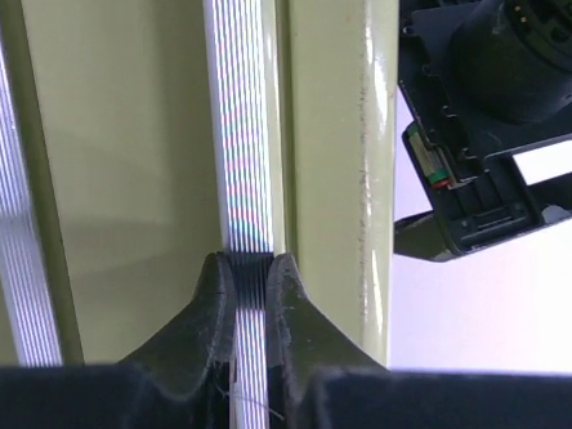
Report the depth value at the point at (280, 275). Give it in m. Somewhere near 0.121m.
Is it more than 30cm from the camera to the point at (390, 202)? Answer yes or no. No.
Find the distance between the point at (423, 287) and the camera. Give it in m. I'd estimate 0.534m.
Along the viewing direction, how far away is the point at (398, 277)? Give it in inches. The depth is 20.7in.
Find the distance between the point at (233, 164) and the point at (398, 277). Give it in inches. That's roughly 16.4in.
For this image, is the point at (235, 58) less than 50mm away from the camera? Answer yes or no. No.
